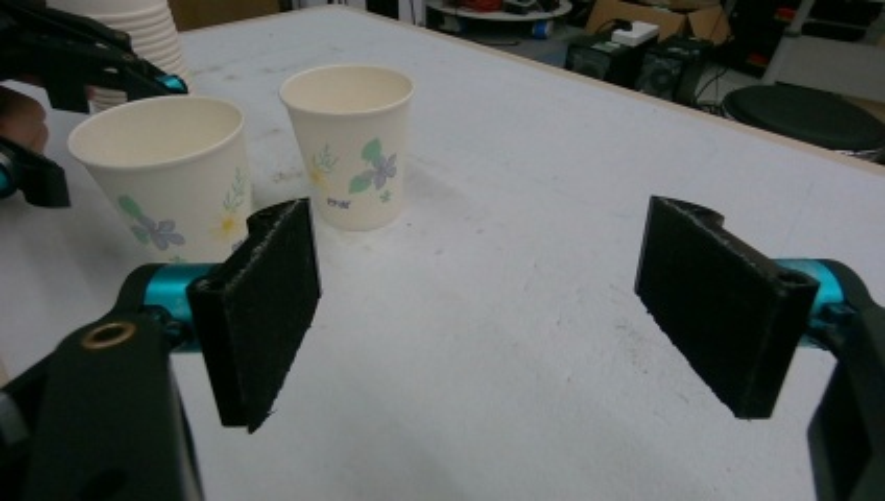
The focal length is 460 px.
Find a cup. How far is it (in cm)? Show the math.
Location: (345, 101)
Opposite edges: (346, 65), (346, 228)
Apparent span = 228 - 65 = 163 px
Real span: about 9.9 cm
Depth = focal length * real span / apparent span = 460 * 9.9 / 163 = 27.9 cm
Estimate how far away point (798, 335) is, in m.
0.070
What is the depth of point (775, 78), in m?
1.500
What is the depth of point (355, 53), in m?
0.540
